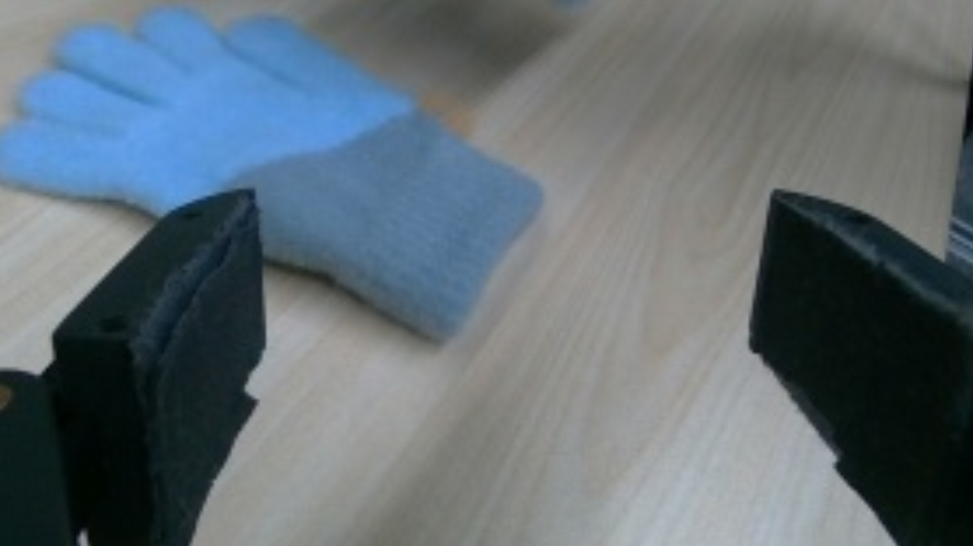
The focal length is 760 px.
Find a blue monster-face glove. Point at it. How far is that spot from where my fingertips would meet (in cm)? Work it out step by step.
Where the fingertips would meet: pixel (509, 243), depth ≈ 11.4 cm
Blue monster-face glove: pixel (180, 113), depth ≈ 19.8 cm
Ahead = object depth − fingertip depth = 19.8 − 11.4 = 8.4 cm
Right of the fingertips ≈ -7.8 cm
Down from the fingertips ≈ -2.8 cm
Total distance = √(ahead² + right² + down²) = √(8.4² + (-7.8)² + (-2.8)²) = 11.8 cm
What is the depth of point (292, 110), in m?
0.20
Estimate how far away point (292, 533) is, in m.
0.15
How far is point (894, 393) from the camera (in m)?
0.08
